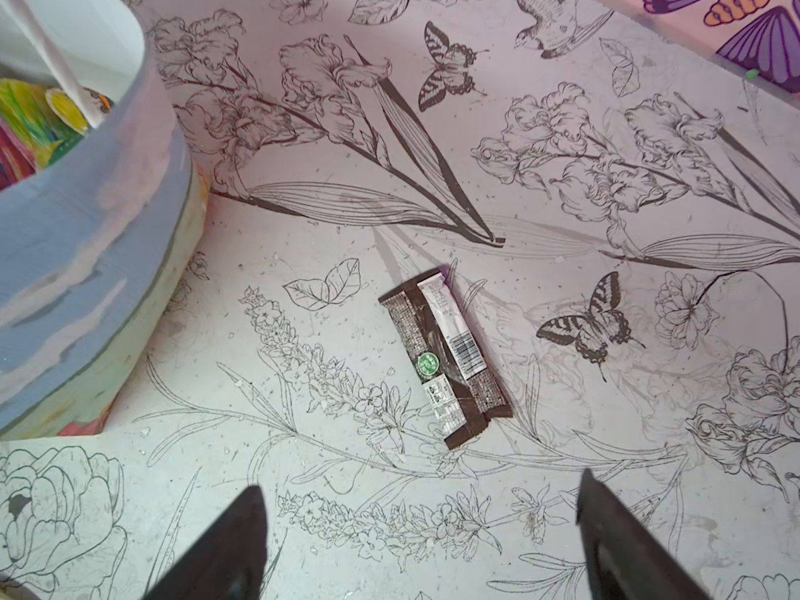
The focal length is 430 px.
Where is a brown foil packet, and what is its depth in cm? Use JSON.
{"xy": [460, 385], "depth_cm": 33.1}
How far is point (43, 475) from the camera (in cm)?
31.9
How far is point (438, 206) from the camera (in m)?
0.387
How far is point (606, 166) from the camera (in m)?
0.406
